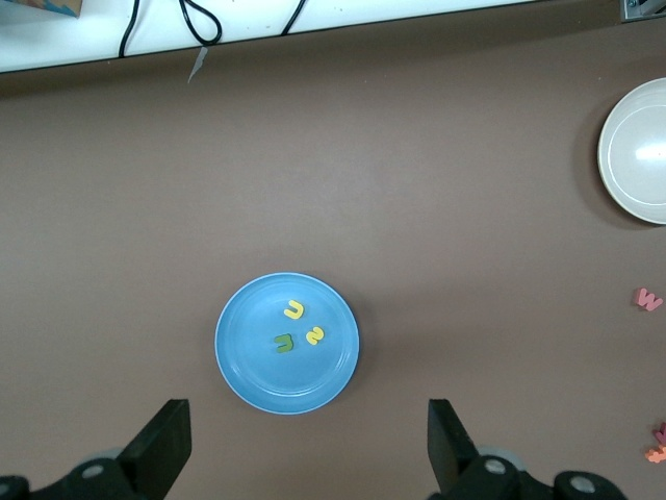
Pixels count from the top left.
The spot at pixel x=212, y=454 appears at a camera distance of 58.5 centimeters.
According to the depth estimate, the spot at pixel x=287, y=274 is 55.0 centimeters from the camera.
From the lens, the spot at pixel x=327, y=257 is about 57.2 centimeters away.
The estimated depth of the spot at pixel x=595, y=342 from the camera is 57.6 centimeters.
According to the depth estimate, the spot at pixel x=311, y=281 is 55.5 centimeters from the camera.
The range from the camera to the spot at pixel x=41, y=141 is 56.8 centimeters.
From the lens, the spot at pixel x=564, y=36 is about 55.9 centimeters away.
